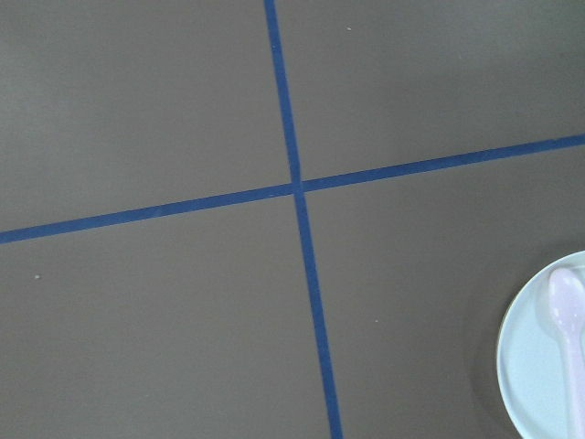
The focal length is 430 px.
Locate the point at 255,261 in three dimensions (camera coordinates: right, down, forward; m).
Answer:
(-0.033, 0.034, 0.370)

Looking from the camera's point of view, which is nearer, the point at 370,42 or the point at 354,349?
the point at 354,349

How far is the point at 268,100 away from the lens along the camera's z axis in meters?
0.384

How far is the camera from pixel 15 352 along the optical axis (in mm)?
361

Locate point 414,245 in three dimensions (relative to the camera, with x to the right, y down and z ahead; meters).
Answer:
(0.107, 0.021, 0.373)

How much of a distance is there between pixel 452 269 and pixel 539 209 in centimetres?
9.5

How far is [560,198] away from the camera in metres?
0.378

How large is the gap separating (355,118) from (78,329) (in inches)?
11.96

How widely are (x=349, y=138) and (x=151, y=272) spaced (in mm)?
210

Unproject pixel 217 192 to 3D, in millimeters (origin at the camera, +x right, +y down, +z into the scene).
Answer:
(-67, -26, 376)

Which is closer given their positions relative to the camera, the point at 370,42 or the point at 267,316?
the point at 267,316

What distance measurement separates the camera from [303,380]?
1.185ft

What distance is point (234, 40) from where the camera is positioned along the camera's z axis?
0.389 meters

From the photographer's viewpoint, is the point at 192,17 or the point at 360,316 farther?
the point at 192,17

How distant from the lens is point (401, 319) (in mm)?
367

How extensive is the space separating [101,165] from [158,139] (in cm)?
5.5

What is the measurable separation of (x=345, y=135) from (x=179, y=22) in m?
0.185

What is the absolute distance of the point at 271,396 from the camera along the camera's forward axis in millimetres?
360

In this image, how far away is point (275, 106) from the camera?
0.384m

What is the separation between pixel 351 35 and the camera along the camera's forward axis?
39.1 cm

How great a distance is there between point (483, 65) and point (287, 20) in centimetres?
18.5
